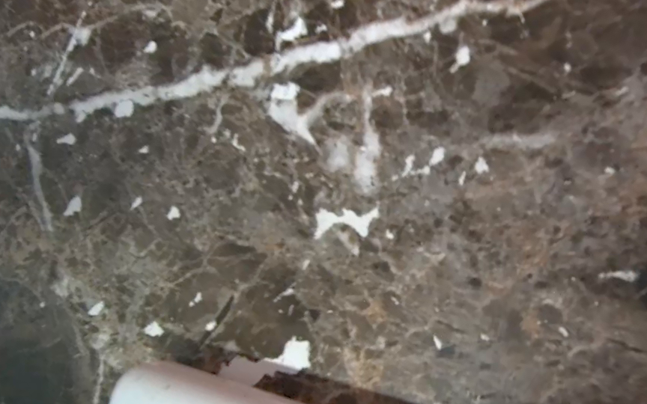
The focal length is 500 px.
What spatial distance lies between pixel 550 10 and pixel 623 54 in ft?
0.068

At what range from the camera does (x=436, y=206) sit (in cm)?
12.4

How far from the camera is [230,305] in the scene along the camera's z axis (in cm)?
15.6

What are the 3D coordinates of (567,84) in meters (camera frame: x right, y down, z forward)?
(0.056, -0.026, 0.111)

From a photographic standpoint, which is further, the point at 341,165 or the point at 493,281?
the point at 341,165

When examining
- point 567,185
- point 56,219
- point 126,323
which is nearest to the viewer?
point 567,185

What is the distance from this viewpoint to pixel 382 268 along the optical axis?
0.426 feet

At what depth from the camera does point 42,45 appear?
22.5cm

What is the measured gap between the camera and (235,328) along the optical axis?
15.4 cm

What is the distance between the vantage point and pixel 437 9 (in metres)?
0.134

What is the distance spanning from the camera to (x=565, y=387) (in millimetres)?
99

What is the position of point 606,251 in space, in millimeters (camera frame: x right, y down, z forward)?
(61, 10, 99)

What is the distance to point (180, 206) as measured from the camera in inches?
6.84

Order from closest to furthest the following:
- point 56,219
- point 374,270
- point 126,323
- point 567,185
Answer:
point 567,185 < point 374,270 < point 126,323 < point 56,219

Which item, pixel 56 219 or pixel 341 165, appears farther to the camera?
pixel 56 219

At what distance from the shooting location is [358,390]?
128 millimetres

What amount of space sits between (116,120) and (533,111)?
14.0cm

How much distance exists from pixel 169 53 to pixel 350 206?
0.085 m

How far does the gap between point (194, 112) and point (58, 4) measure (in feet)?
0.268

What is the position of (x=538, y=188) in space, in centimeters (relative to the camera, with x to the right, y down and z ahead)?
(5.0, -0.3, 11.0)

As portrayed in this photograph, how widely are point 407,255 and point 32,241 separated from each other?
5.73 inches

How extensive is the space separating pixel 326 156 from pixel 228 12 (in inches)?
2.32

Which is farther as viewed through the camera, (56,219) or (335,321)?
(56,219)
